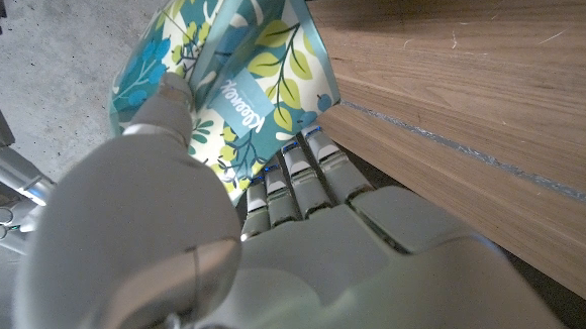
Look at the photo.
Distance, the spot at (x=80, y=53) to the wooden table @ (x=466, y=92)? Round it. Approximately 99 cm
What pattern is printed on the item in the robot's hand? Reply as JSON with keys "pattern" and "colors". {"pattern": "leaves and branches", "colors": ["teal", "blue", "yellow-green", "white"]}
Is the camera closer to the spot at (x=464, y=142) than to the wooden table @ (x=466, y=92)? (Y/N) N
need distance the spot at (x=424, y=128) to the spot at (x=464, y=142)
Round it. Approximately 6 cm
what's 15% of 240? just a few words It's 36
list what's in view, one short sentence A robotic hand with grey fingers, a leaf-print Kleenex package, a wood-grain surface and a grey floor are in view.
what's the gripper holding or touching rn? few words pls a Kleenex tissue pack
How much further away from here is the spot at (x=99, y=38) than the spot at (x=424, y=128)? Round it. Approximately 30 cm
